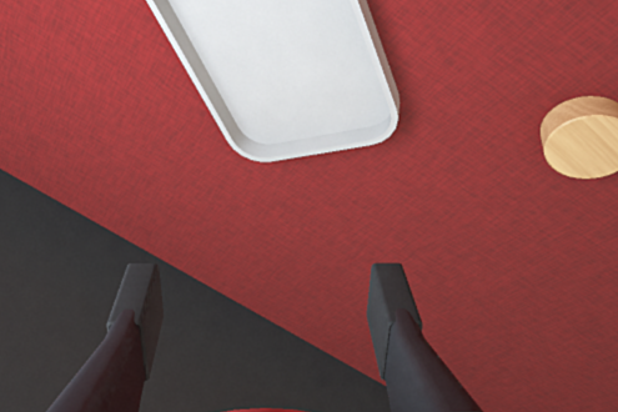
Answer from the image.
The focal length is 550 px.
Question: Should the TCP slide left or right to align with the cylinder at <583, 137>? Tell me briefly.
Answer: Right, no doubt.

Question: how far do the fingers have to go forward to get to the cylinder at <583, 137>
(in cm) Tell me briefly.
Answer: 20.7 cm forward.

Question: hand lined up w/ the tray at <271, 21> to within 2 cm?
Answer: yes

